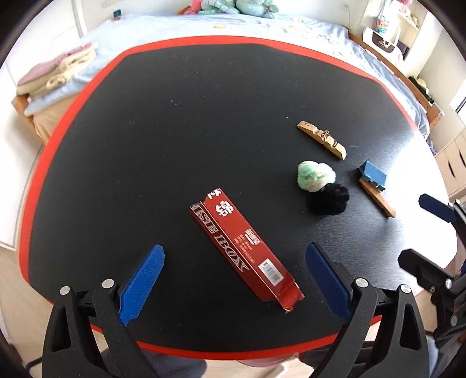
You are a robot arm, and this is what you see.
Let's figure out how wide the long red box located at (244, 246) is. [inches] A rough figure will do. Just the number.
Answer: 1
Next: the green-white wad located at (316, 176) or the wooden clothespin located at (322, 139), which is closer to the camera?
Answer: green-white wad
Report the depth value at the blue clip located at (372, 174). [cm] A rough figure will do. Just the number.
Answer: 14
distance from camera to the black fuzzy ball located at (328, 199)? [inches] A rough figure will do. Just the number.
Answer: 5
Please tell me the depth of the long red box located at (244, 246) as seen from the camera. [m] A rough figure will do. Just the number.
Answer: 0.10
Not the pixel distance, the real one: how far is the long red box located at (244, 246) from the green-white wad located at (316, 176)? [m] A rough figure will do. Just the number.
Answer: 0.07
